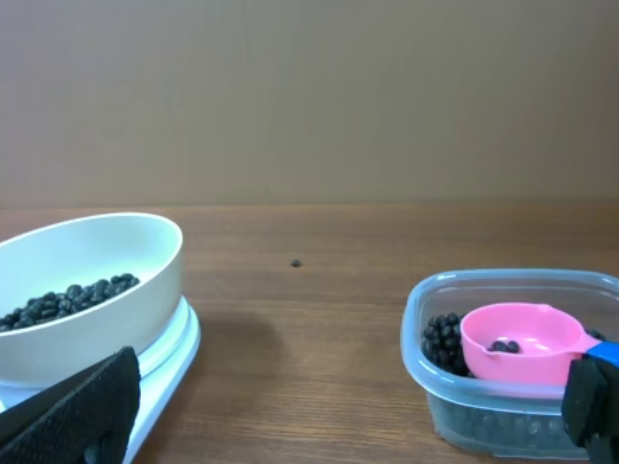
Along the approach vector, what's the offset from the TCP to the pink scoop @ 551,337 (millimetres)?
165 mm
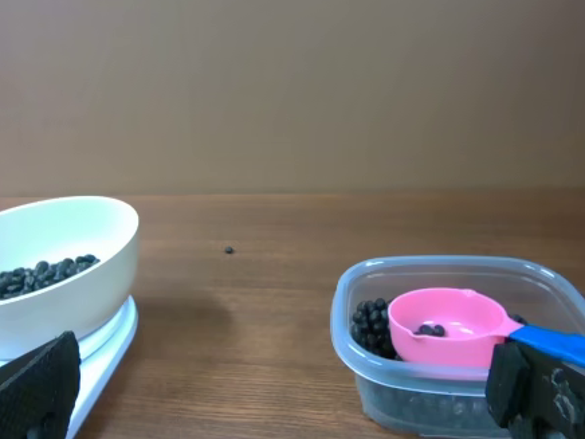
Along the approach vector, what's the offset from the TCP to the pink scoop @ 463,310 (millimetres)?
175 mm
